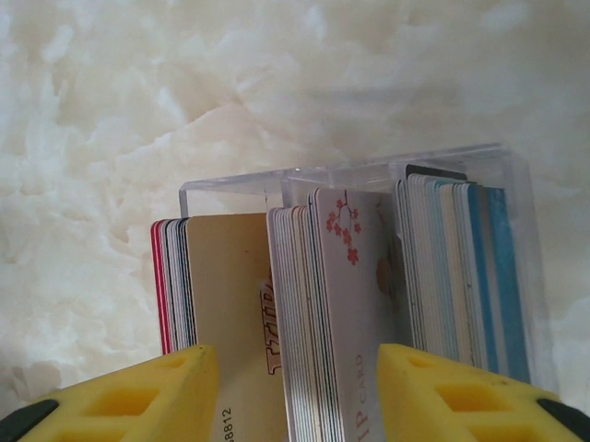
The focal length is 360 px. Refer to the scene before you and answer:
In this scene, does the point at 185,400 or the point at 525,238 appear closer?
the point at 185,400

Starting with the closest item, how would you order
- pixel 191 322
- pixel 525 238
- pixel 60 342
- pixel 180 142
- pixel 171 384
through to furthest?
pixel 171 384 < pixel 191 322 < pixel 525 238 < pixel 180 142 < pixel 60 342

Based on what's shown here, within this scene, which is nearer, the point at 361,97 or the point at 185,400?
the point at 185,400

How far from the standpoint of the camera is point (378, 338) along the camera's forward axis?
0.109m

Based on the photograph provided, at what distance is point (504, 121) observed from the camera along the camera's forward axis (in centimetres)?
14.7

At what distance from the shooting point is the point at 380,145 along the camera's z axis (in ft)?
0.529

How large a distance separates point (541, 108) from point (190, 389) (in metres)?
0.160

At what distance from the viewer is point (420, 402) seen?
6.3 centimetres

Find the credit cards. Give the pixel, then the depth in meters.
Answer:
[295,304], 0.099 meters

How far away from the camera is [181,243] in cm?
10.1

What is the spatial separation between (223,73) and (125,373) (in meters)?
0.154

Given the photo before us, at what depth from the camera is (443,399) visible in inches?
2.71

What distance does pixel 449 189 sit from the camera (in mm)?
105

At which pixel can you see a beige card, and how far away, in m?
(225, 296), 0.107 m

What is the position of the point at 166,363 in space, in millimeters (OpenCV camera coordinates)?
(-28, 30, 79)

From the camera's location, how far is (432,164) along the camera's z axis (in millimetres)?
155

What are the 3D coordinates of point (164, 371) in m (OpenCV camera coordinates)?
(-0.027, 0.031, 0.075)

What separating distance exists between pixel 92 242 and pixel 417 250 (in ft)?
0.603

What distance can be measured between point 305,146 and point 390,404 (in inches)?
4.71
